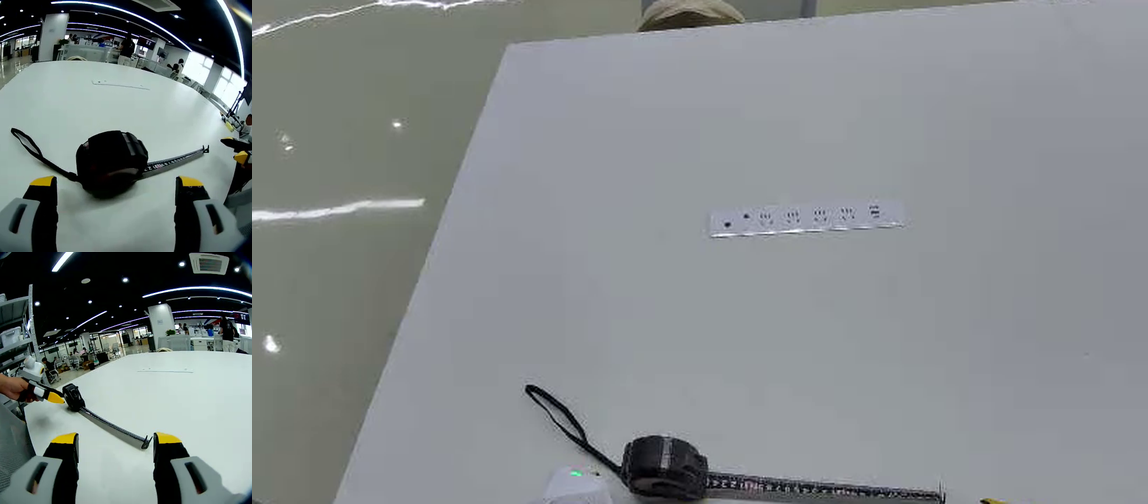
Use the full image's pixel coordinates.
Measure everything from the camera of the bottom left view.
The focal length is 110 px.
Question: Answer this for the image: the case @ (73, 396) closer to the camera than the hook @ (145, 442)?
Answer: No

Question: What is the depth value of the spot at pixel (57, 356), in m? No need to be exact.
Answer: 4.86 m

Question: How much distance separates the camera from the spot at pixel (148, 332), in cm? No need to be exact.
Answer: 535 cm

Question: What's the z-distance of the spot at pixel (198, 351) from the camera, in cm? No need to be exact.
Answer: 83 cm

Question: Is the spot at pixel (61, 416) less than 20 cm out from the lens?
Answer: No

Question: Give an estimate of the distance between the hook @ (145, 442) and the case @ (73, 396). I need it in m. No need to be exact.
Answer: 0.26 m

